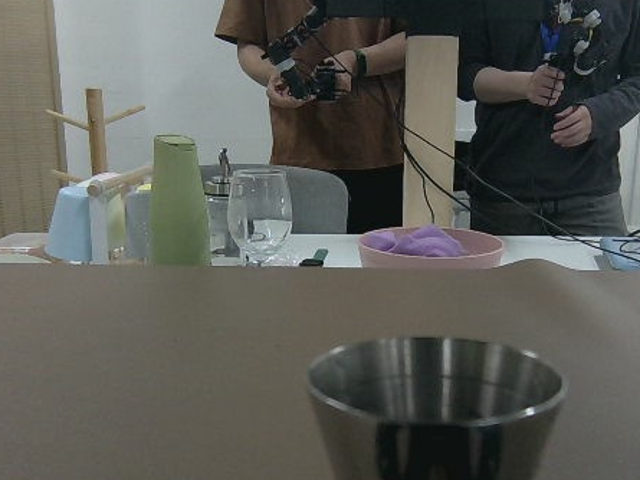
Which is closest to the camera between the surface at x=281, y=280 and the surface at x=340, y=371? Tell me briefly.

The surface at x=340, y=371.

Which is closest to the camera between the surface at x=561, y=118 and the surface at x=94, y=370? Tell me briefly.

The surface at x=94, y=370.

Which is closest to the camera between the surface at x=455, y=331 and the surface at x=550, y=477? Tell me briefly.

The surface at x=550, y=477.

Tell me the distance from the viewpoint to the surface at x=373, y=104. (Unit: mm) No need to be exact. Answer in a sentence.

It's 1646 mm away.

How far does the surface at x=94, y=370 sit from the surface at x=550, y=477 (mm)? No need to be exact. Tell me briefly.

About 300 mm, straight-line.

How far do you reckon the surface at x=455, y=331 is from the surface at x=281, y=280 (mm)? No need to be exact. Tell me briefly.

~206 mm

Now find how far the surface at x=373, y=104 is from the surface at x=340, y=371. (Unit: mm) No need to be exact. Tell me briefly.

1496 mm

